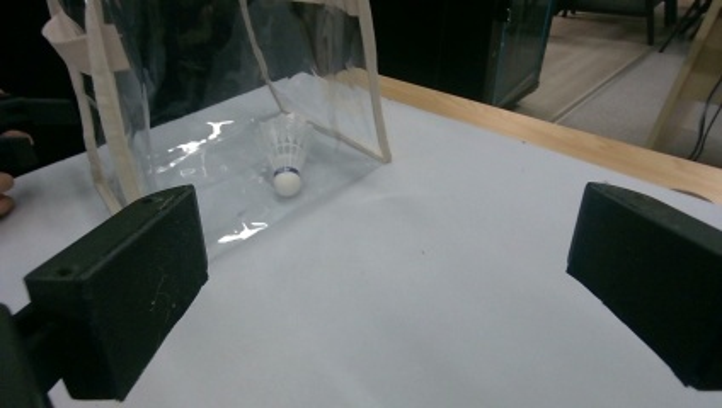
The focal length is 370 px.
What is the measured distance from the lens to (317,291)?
27.2 centimetres

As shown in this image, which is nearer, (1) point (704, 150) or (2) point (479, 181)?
(2) point (479, 181)

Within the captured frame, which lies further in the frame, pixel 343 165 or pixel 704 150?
pixel 704 150

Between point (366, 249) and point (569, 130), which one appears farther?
point (569, 130)

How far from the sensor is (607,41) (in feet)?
9.364

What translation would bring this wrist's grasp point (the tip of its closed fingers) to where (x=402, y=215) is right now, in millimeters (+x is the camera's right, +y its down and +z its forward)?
(29, 4, 218)

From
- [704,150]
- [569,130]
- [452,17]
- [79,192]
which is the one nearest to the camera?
[79,192]

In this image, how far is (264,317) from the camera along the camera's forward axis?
0.258 meters

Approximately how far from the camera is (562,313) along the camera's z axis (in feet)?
0.789

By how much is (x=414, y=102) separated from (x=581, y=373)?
0.430 metres

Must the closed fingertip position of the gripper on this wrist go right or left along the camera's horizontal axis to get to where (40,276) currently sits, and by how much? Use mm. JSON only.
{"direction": "left", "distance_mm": 56}

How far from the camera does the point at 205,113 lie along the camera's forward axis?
0.548 m

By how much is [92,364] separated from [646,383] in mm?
258

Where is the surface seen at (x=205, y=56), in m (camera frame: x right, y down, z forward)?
(-0.192, -0.182, 0.457)

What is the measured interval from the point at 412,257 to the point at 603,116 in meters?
2.106

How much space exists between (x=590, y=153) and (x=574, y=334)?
0.875 ft

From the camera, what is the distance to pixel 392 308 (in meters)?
0.254

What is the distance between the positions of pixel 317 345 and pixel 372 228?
11.4 cm

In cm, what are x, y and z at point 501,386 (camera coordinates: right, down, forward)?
(8.0, 10.4, 20.8)

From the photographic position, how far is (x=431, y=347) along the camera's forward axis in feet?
0.755

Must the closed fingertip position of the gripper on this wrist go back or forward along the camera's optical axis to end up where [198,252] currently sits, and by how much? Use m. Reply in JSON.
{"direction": "back", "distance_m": 0.027}

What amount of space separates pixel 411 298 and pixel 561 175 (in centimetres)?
20.7

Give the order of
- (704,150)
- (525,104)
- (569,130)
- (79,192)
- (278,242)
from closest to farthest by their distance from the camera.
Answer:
1. (278,242)
2. (79,192)
3. (569,130)
4. (704,150)
5. (525,104)

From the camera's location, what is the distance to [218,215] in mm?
354

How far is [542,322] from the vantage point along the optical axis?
0.777 ft

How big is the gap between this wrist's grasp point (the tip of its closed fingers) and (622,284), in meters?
0.059

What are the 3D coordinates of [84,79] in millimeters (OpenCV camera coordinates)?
(-266, -120, 354)
